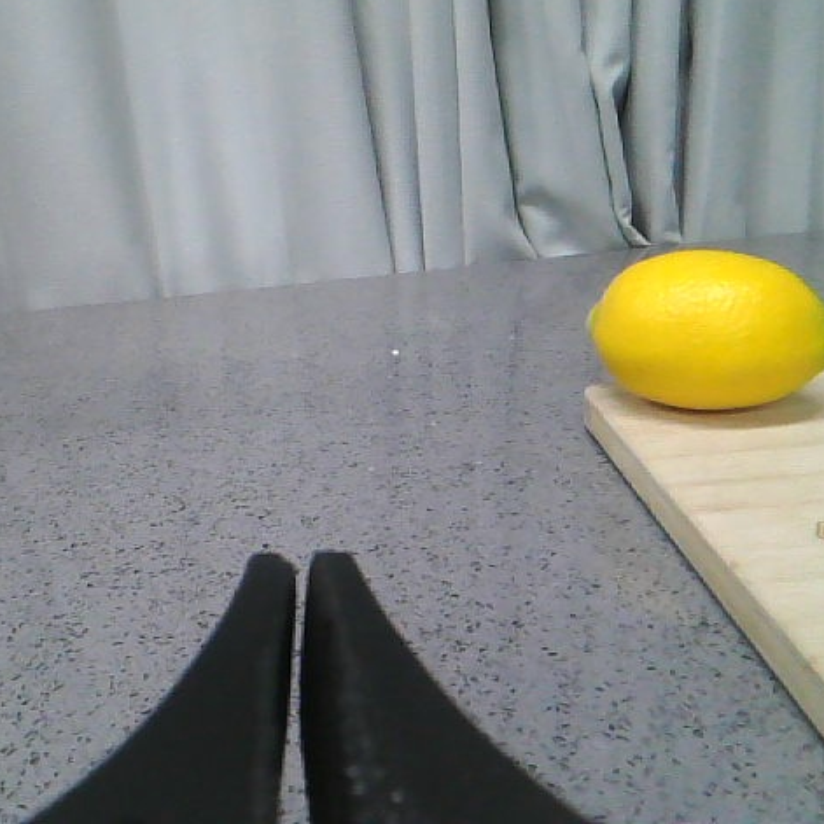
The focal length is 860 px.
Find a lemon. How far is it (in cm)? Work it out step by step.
Position in the image: (714, 328)
Endpoints: (715, 251), (715, 410)
Size in the image = 410 − 251 = 159 px
Actual size ≈ 6.2 cm
Distance = focal length × actual size ÷ size in the image = 860 × 6.2 ÷ 159 = 33.5 cm
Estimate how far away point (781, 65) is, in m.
0.685
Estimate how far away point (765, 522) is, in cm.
27.4
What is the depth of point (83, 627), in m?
0.292
